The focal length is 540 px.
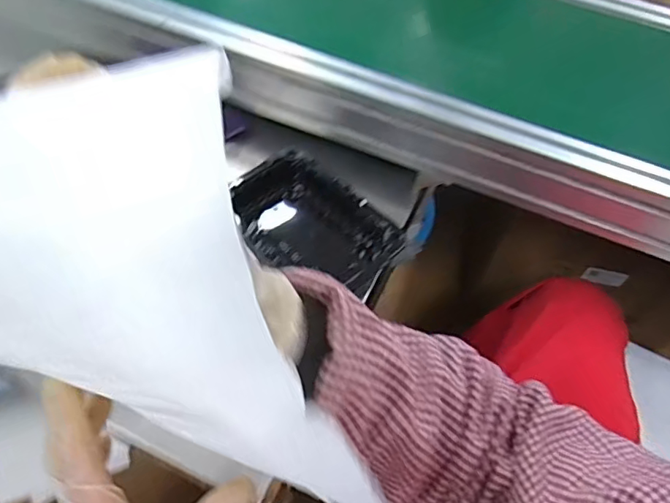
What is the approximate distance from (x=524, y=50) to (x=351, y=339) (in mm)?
701

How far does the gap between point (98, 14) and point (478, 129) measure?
0.46 m

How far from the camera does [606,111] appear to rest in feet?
2.61

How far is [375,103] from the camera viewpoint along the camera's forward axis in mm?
571

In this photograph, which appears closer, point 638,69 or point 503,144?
point 503,144

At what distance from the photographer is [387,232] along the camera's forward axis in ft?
1.80

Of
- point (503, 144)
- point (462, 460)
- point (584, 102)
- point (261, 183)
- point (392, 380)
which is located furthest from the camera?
point (584, 102)

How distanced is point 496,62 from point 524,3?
10.6cm

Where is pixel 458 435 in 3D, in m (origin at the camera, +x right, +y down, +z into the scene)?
(0.066, 0.099, 0.289)

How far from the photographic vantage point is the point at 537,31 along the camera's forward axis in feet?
2.47

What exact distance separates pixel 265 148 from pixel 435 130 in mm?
215

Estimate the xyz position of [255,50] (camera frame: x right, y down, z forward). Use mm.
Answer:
(-86, -218, 590)

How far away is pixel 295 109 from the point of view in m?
0.62

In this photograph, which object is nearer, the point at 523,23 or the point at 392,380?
the point at 392,380

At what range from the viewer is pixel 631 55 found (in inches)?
27.41

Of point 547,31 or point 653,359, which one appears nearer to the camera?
point 653,359

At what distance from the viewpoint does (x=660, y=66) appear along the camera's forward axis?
683 mm

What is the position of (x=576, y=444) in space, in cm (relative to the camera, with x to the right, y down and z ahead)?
(13.6, 10.9, 30.2)

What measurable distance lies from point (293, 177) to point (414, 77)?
0.38 m

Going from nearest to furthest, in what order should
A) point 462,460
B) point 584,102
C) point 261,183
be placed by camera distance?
point 462,460 → point 261,183 → point 584,102

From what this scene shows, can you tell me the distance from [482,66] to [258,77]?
15.93 inches

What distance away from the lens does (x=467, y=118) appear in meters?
0.55

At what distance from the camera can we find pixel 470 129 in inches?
21.66
